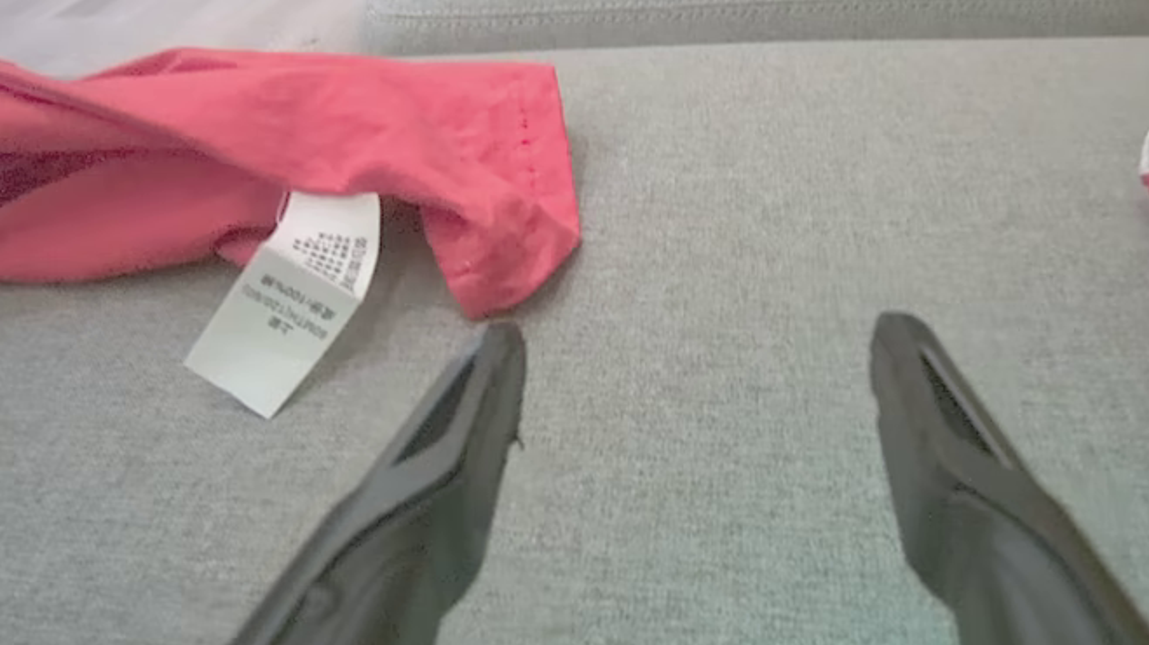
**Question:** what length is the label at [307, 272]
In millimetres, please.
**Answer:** It comes to about 56 mm.

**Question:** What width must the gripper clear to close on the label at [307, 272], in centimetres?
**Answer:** About 2.6 cm.

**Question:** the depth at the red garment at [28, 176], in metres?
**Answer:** 0.235 m, roughly.

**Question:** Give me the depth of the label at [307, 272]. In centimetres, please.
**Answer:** Its depth is about 19.9 cm.

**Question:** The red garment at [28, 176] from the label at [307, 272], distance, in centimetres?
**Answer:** The distance is about 10.6 cm.

